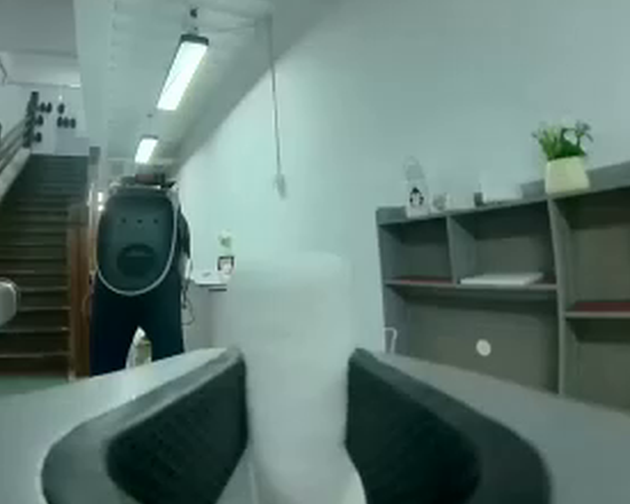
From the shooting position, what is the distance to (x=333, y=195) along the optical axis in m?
1.634

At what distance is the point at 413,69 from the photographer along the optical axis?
1127 mm

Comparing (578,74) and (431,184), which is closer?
(578,74)

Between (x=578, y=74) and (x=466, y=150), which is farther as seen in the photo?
(x=466, y=150)

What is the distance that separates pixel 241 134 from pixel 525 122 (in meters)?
2.178

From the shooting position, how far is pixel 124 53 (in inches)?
89.26

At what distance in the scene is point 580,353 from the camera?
0.775 m

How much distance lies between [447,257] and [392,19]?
3.120 ft

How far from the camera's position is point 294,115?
1885 mm

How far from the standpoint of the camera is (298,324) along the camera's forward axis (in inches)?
4.13

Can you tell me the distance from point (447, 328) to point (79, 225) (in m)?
2.344

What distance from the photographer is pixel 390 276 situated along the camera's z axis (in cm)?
123.4

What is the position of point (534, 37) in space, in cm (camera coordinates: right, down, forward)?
(62.5, -56.2, 75.0)

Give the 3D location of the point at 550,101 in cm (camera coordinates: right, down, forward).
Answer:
(63.4, -37.0, 76.0)

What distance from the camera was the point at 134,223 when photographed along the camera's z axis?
1273 mm

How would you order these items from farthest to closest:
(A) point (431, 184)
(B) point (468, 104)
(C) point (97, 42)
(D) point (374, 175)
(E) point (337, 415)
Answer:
(C) point (97, 42) > (D) point (374, 175) > (A) point (431, 184) > (B) point (468, 104) > (E) point (337, 415)

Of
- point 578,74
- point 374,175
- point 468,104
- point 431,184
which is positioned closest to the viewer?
point 578,74

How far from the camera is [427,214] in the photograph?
103.7 cm

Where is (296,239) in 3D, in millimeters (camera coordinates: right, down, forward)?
(-103, -69, 1955)

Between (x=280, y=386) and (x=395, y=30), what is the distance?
1437 mm

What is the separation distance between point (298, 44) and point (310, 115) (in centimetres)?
48.9

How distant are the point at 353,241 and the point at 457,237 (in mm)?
604

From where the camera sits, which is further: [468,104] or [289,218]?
[289,218]
